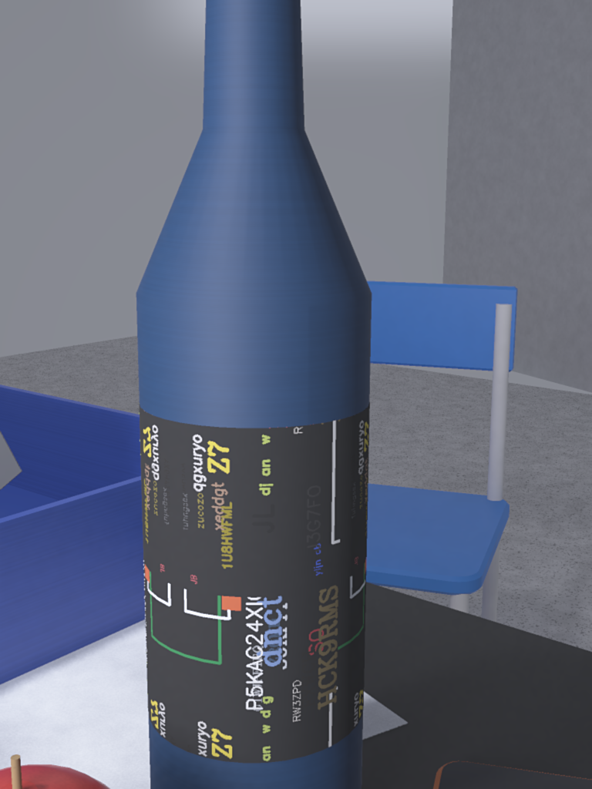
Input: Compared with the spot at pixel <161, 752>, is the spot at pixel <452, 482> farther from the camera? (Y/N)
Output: Y
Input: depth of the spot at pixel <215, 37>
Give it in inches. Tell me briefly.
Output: It's roughly 11.9 in from the lens.
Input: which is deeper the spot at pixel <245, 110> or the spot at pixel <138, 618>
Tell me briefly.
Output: The spot at pixel <138, 618>, I'd say.
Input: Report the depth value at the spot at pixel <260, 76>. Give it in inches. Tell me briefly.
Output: 11.8 in or so.
